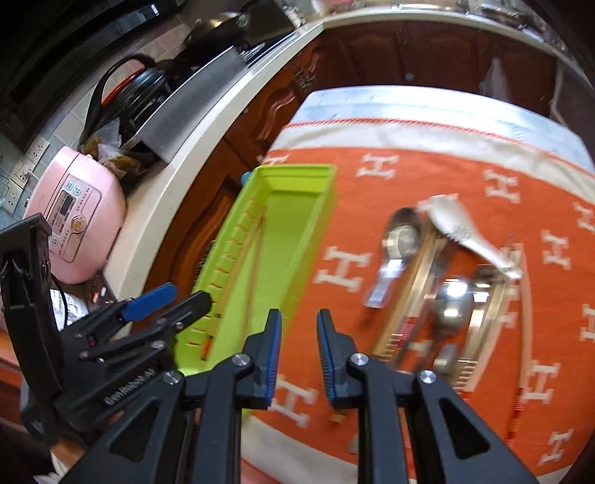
Report the depth value at the spot at column 414, row 225. From the lens, the spot at column 414, row 225 is about 21 centimetres away.
Distance from the spot at column 470, row 346 to the spot at column 269, row 179? The distance from the spot at column 269, row 179 to the spot at column 470, row 346 is 31 centimetres.
What's the distance to the spot at column 263, row 189 from the camera position? The estimated depth of the spot at column 263, row 189 from the camera is 31 centimetres.
What's the distance from my viewpoint to the spot at column 301, row 366? The spot at column 301, row 366 appears at a camera distance of 21 centimetres.
Report the depth value at the spot at column 470, row 346. Measured from the camera, the spot at column 470, row 346 is 15 centimetres away.
Determine whether the spot at column 186, row 265 is positioned at a distance of less than 70 centimetres from the camera. yes
I want to know how far the spot at column 269, row 179 is from the camera. The photo places the spot at column 269, row 179 at a depth of 30 centimetres.
